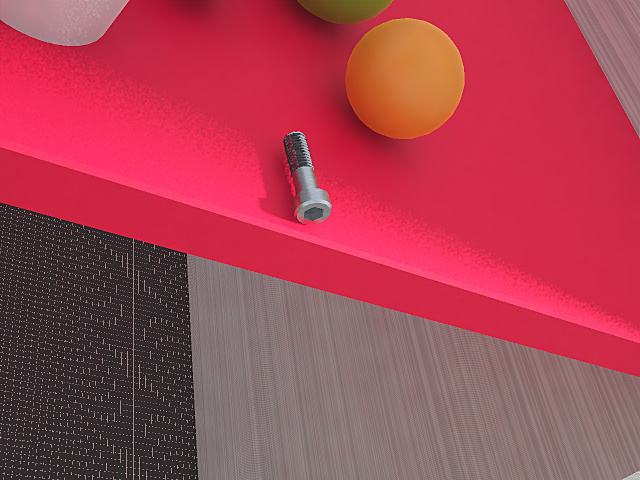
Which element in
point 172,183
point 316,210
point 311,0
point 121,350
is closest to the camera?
point 172,183

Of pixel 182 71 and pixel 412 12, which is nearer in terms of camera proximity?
pixel 182 71

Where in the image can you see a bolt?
[305, 182]

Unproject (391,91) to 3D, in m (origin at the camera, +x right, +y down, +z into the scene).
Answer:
(0.032, -0.067, 0.370)

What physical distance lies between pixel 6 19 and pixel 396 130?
17.5cm

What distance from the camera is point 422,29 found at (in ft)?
1.228

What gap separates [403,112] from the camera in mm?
374

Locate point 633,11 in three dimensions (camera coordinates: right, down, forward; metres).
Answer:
(0.255, -0.186, 0.669)

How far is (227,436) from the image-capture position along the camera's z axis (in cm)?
105.4

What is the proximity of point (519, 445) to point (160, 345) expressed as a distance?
66.2 centimetres

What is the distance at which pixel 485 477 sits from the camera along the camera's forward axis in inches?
26.44

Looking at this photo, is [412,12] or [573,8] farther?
[573,8]

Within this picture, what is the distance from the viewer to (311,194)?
321 mm

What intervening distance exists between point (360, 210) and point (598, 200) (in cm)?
22.0

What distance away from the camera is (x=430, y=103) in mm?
373

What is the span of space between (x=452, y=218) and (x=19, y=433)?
2.516ft

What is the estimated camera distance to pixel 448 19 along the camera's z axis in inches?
21.77

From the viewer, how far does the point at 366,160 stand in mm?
387
